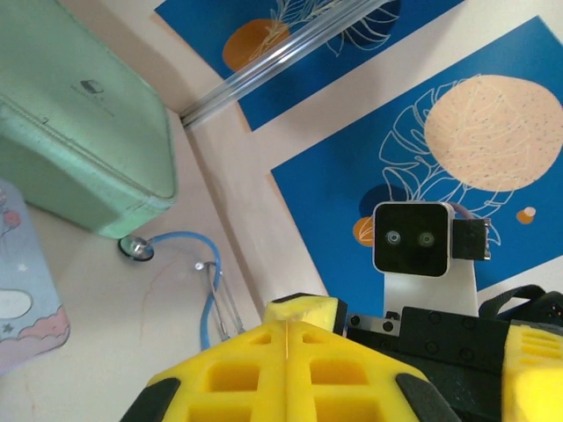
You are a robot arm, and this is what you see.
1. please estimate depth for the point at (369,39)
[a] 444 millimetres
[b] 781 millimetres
b
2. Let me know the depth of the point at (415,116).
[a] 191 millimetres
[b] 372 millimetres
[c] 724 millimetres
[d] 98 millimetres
c
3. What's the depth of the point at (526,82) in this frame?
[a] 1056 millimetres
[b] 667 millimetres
b
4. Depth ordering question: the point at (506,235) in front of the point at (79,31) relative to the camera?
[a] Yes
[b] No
b
